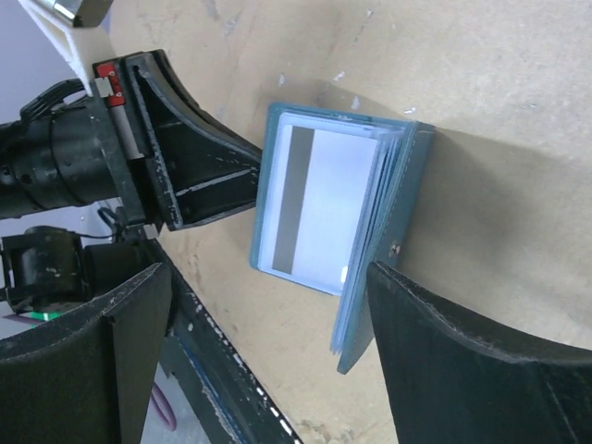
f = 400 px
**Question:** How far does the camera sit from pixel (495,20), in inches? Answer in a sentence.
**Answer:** Pixel (495,20) lies at roughly 6.9 inches from the camera.

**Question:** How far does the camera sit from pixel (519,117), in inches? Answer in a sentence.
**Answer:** Pixel (519,117) lies at roughly 6.7 inches from the camera.

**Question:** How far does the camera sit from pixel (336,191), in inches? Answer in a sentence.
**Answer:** Pixel (336,191) lies at roughly 8.4 inches from the camera.

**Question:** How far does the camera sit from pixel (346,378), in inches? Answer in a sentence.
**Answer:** Pixel (346,378) lies at roughly 9.9 inches from the camera.

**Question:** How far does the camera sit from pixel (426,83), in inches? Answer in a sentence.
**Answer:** Pixel (426,83) lies at roughly 7.9 inches from the camera.

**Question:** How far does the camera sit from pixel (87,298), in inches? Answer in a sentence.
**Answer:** Pixel (87,298) lies at roughly 16.4 inches from the camera.

